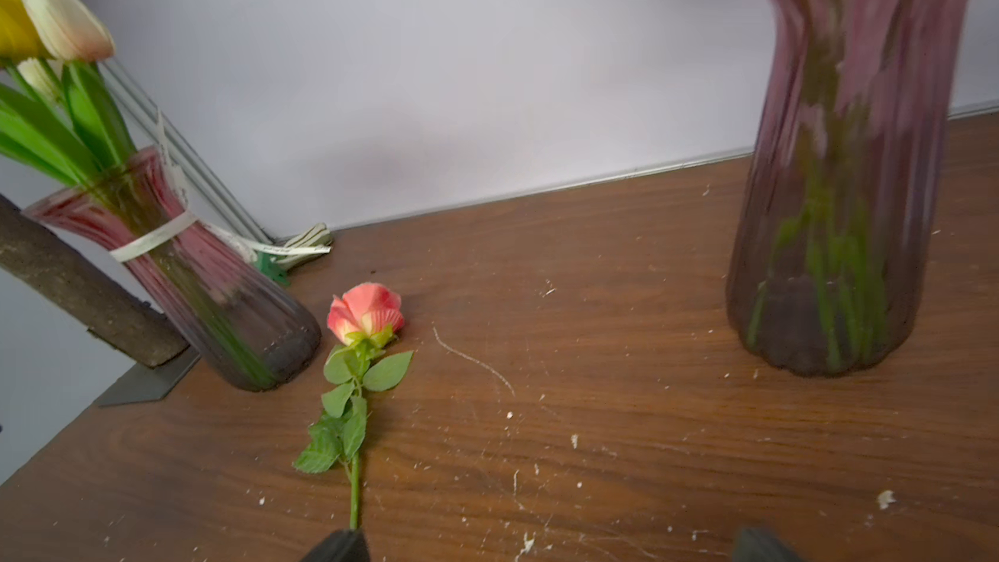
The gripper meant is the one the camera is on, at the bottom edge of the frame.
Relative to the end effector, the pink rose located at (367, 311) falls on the left.
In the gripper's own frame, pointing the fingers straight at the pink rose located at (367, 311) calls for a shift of 16.5 centimetres to the left and 8.1 centimetres down.
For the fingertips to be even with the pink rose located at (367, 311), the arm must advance 30.3 centimetres.
